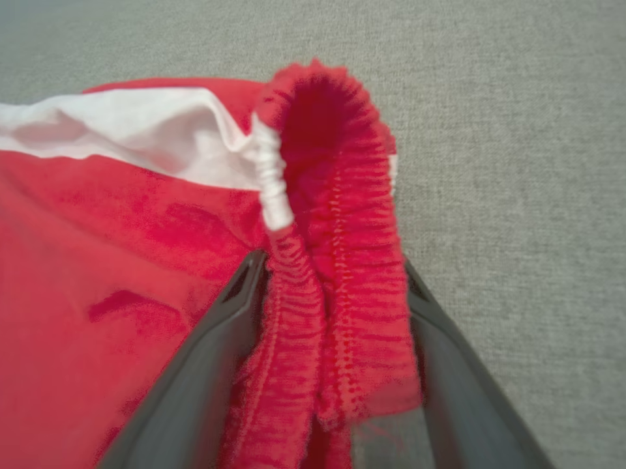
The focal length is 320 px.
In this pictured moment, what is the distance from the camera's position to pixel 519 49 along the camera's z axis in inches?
5.30

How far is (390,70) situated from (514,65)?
50 mm

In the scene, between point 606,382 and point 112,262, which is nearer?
point 606,382

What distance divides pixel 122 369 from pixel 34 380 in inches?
1.35

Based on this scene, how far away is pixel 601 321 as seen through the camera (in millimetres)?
86

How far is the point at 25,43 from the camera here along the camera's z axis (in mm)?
266

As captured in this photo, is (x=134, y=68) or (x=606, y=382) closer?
(x=606, y=382)

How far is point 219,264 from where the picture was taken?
10.9cm

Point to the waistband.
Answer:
[339, 195]

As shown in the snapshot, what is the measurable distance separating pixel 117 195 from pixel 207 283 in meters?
0.05

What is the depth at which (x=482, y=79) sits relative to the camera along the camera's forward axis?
0.13 metres

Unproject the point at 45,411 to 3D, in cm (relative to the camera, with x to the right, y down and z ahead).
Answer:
(-8.5, 5.6, 9.9)

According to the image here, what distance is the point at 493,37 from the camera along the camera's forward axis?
14.2cm

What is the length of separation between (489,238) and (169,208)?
107 mm

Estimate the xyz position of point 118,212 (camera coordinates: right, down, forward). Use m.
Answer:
(-0.072, -0.008, 0.118)

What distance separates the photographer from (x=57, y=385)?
0.10 meters

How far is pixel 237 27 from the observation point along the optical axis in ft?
0.63
